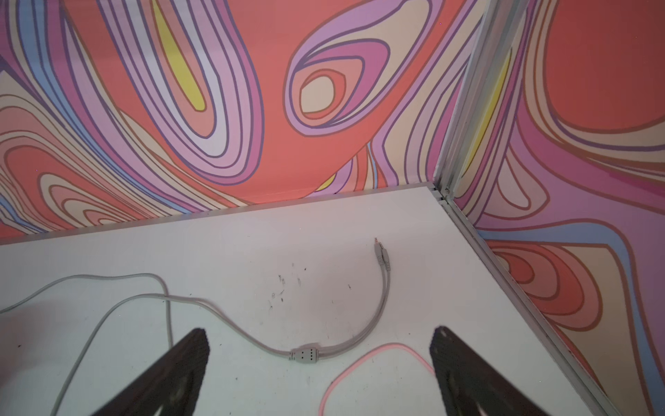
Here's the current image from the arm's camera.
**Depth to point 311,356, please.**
270 mm

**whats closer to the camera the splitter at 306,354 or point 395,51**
The splitter at 306,354

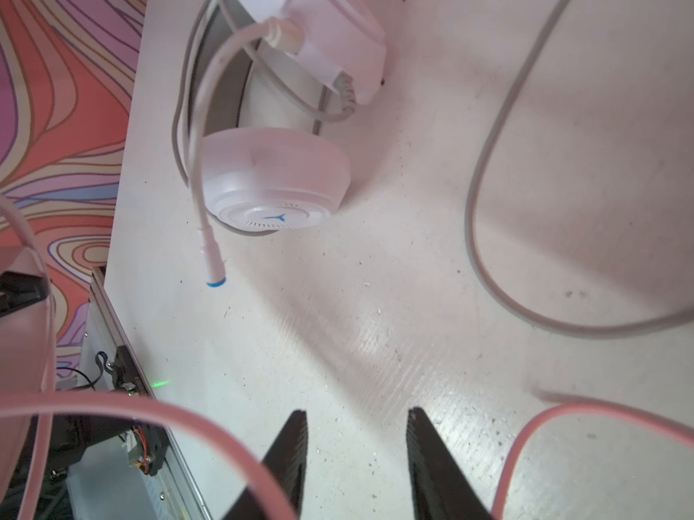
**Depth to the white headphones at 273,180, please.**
153 mm

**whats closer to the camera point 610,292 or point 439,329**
Point 610,292

